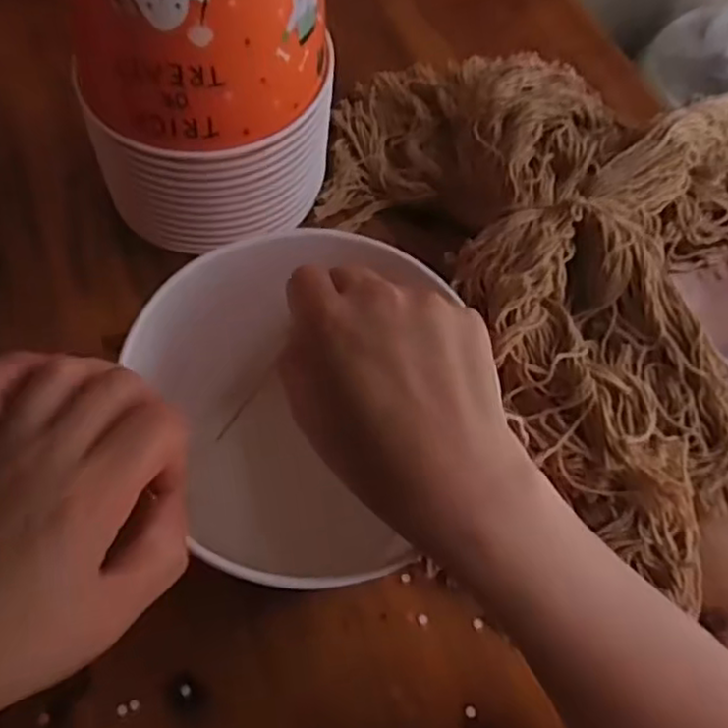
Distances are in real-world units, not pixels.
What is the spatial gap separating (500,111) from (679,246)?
0.529 ft

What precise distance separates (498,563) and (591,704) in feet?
0.248

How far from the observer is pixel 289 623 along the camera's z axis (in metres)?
0.374

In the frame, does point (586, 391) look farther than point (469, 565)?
Yes

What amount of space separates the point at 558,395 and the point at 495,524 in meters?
0.168

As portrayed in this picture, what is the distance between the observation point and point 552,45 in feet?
2.021

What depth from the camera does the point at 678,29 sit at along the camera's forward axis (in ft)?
3.643

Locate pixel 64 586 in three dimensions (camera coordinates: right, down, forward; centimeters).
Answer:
(-9.6, 7.0, 20.4)

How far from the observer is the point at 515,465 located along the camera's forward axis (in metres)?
0.246

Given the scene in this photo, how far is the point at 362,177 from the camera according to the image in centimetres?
50.7

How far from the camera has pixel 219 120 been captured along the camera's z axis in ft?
1.228

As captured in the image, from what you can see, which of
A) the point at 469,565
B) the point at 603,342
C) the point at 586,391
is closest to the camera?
the point at 469,565

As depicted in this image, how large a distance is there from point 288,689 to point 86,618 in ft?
0.595

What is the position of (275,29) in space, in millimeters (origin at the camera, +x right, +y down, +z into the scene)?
(-48, -175, 349)

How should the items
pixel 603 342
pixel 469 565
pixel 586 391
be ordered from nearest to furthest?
1. pixel 469 565
2. pixel 586 391
3. pixel 603 342

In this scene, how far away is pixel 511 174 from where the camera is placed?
1.488ft

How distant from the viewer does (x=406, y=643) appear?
0.378 metres

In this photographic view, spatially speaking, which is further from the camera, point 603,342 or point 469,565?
point 603,342

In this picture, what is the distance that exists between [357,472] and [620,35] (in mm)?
1160

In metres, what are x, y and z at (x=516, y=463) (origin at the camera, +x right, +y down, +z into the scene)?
(0.051, 0.034, 0.247)

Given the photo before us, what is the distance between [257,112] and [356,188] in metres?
0.135

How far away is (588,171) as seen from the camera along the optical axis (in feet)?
1.507
